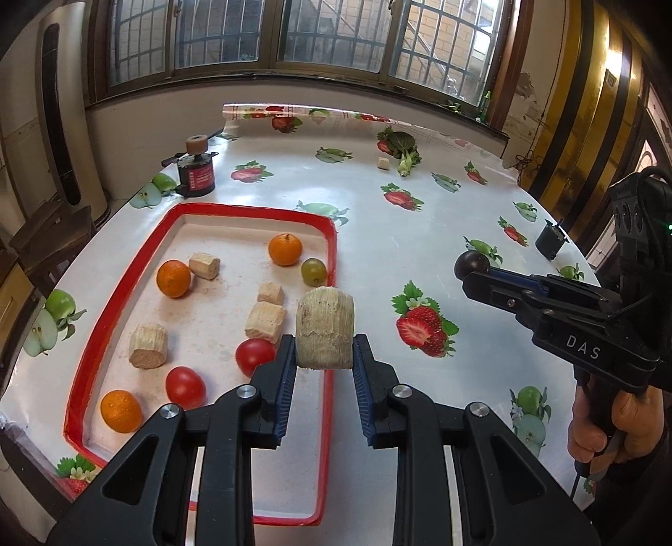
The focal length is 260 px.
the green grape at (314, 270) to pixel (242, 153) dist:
37.2 cm
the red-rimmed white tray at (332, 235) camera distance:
28.8 cm
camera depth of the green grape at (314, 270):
25.1 cm
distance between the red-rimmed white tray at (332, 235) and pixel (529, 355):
28.9 cm
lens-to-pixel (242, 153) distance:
47.8 cm
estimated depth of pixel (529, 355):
23.2 cm
